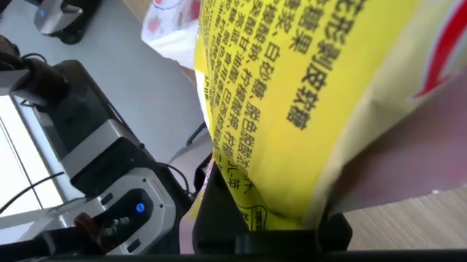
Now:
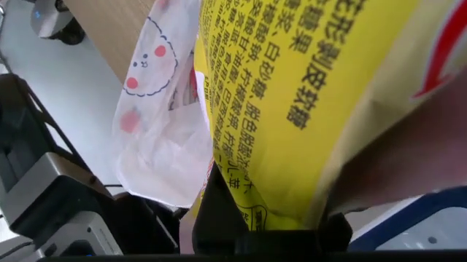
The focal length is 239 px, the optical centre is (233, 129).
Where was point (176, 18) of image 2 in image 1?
out of view
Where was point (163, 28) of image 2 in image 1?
out of view
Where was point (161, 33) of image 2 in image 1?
out of view
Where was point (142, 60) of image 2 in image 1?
out of view
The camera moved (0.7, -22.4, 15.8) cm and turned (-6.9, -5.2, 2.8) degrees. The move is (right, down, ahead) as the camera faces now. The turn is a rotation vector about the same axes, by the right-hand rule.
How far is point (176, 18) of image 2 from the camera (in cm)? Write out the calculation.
Same point in image 1: out of view, so can't triangulate
Depth: about 22.6 cm
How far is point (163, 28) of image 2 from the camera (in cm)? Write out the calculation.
Same point in image 1: out of view, so can't triangulate
Depth: about 22.7 cm
